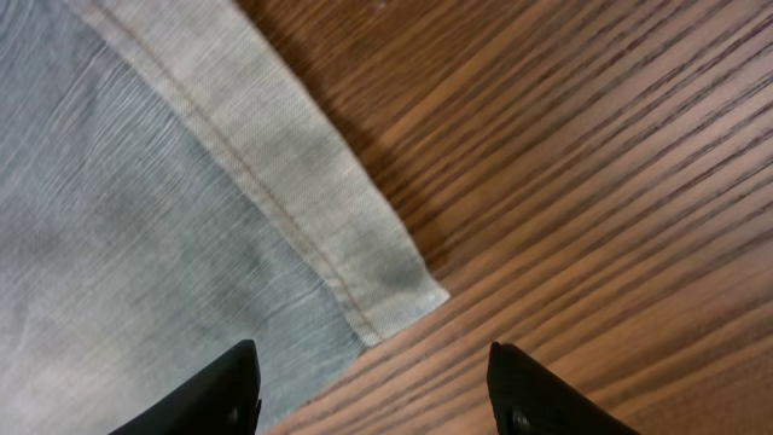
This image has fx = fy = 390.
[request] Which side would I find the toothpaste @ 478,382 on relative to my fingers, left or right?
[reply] I can't tell, because I don't see any toothpaste.
[request] Point to the hem.
[reply] 267,170
